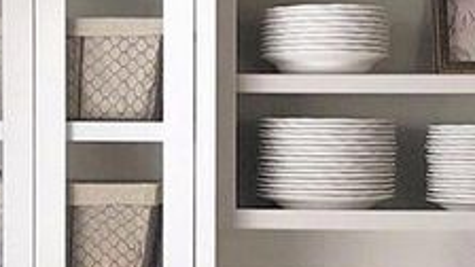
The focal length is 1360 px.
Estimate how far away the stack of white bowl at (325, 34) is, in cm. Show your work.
Opposite edges: (261, 38), (389, 38)
True span ~ 23.2 cm
Span in the image = 389 - 261 = 128 px
Depth = focal length * true span / span in the image = 1360 * 23.2 / 128 = 246.5 cm
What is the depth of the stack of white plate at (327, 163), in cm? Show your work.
Opposite edges: (258, 163), (397, 163)
True span ~ 25.1 cm
Span in the image = 397 - 258 = 139 px
Depth = focal length * true span / span in the image = 1360 * 25.1 / 139 = 245.6 cm
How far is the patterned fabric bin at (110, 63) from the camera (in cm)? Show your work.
Opposite edges: (115, 17), (115, 121)
True span ~ 18.3 cm
Span in the image = 121 - 17 = 104 px
Depth = focal length * true span / span in the image = 1360 * 18.3 / 104 = 239.3 cm
